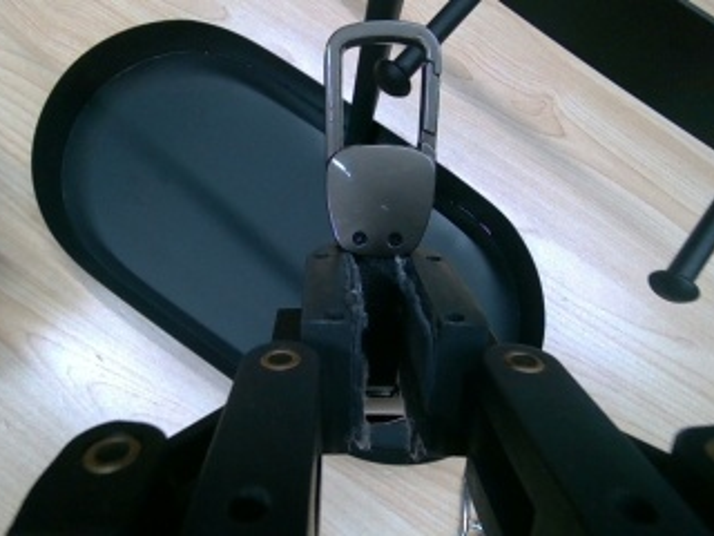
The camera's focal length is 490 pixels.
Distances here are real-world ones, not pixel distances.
[INFO] est. distance point column 157, row 322 to point column 114, row 394: 54 mm
[INFO] line length point column 674, row 389 to point column 161, row 374: 297 mm
[INFO] front-most of point column 623, row 246, point column 462, row 407: Point column 462, row 407
[INFO] farthest of point column 674, row 389 and point column 157, row 322: Point column 674, row 389
[INFO] nearest to cam (point column 616, row 135|point column 114, row 394): Point column 114, row 394
[INFO] point column 161, row 374 z-depth: 266 mm
[INFO] true distance point column 616, row 135 to point column 623, row 246: 70 mm
